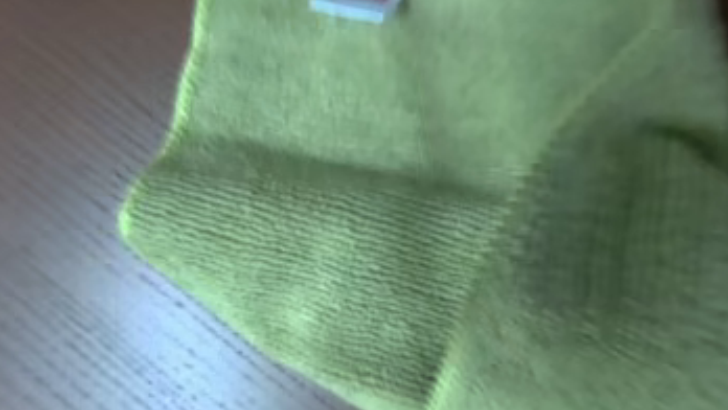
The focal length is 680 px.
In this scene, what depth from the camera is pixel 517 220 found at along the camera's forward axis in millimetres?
148

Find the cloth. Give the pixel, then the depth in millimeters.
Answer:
(626,254), 148 millimeters

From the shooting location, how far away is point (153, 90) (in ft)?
0.660

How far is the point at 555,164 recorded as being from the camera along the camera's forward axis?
15.3cm

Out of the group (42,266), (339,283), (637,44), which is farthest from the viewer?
(42,266)

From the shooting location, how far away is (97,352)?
21.5cm

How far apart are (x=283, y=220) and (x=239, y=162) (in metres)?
0.022

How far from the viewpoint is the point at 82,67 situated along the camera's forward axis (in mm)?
204

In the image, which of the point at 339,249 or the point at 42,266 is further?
the point at 42,266

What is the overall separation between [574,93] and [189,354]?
136 mm

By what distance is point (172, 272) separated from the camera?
0.194 meters

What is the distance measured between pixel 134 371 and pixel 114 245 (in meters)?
0.040

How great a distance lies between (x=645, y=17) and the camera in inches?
6.79

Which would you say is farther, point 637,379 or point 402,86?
point 402,86

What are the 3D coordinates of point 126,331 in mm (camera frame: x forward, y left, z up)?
(212, 73, -39)

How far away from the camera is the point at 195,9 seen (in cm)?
19.6

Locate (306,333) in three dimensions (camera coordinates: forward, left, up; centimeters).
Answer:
(18.8, 1.6, -3.6)

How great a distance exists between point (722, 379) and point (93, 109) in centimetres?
18.2
